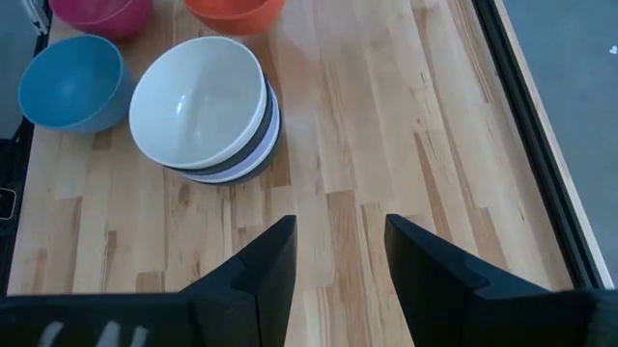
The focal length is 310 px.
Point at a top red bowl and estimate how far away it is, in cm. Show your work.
Position in the image: (237, 17)
Edge pixels: (198, 17), (277, 17)
Size in the image = 277 - 198 = 79 px
Physical size ≈ 10.2 cm
Depth = focal length * physical size / size in the image = 310 * 10.2 / 79 = 40.0 cm
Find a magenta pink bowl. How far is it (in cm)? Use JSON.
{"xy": [110, 18], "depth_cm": 45.9}
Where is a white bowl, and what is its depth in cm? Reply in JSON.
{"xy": [198, 101], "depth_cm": 39.7}
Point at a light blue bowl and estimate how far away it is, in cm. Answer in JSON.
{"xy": [78, 85], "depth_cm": 48.9}
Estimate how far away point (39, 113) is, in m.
0.440
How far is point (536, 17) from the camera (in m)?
1.491
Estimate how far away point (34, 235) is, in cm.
44.7
